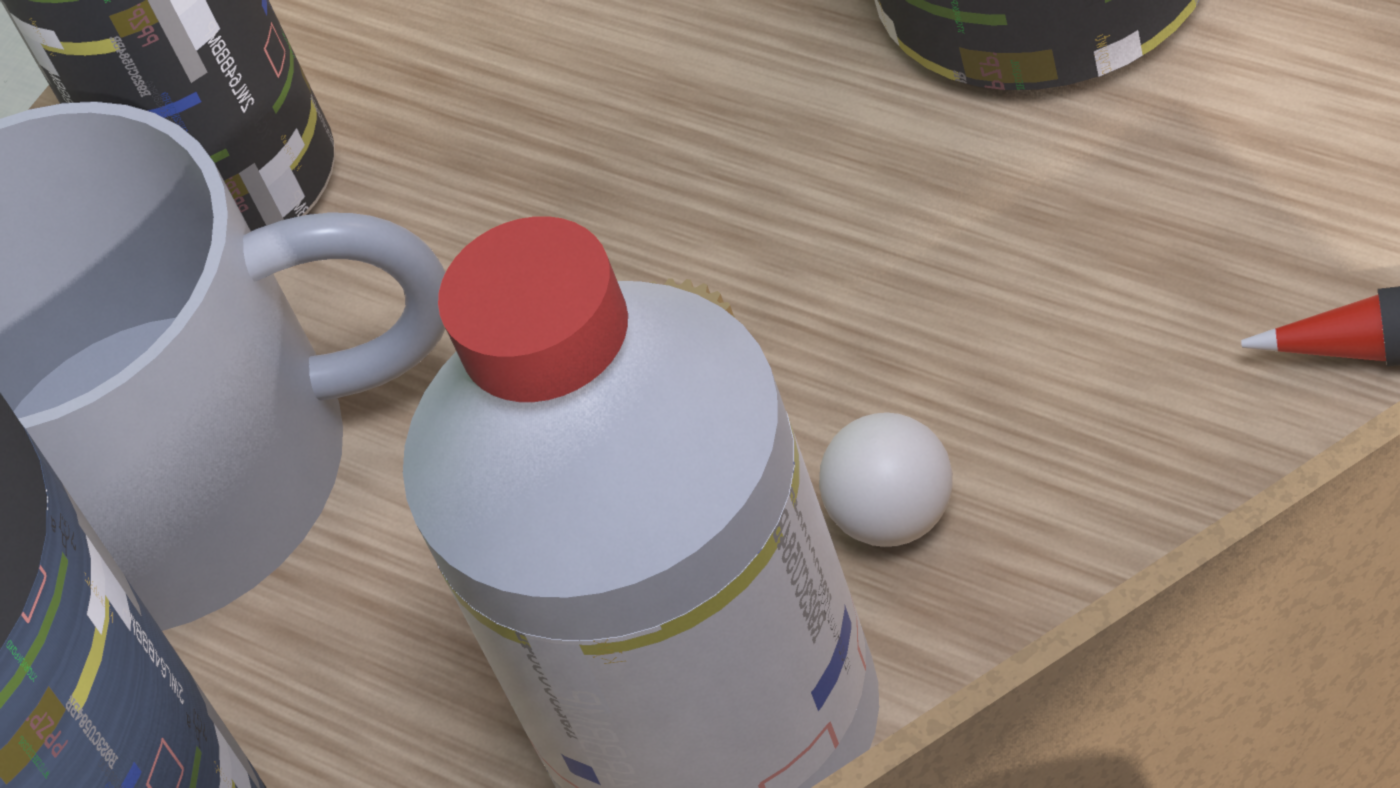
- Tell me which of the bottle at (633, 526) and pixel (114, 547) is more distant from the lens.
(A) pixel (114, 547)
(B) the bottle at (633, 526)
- (A)
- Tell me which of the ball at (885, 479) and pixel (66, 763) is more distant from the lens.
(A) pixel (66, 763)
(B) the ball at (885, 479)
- (B)
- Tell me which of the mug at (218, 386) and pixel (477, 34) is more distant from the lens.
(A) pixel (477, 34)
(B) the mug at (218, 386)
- (A)
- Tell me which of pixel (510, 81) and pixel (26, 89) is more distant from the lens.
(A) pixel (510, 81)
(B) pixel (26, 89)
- (B)
